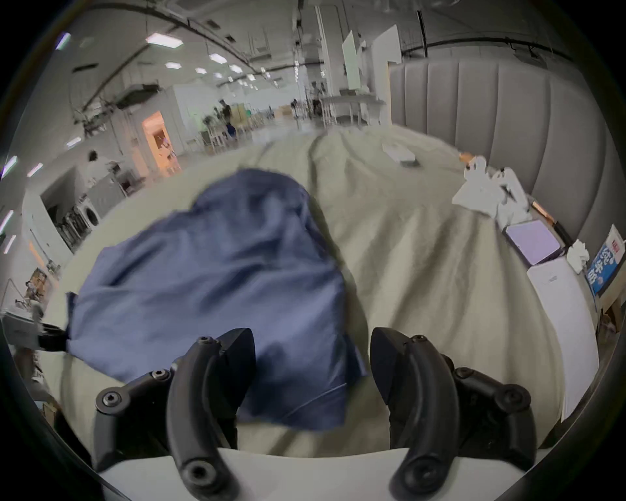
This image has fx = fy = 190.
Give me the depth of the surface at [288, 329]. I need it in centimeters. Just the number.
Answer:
13.3
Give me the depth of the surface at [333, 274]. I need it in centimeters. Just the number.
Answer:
16.0
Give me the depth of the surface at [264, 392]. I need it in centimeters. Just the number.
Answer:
9.8
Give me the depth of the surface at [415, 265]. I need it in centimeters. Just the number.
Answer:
16.0
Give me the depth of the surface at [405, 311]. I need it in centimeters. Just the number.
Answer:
13.2
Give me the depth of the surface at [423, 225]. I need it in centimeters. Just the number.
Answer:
20.0
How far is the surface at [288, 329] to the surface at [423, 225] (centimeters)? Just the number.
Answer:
19.1
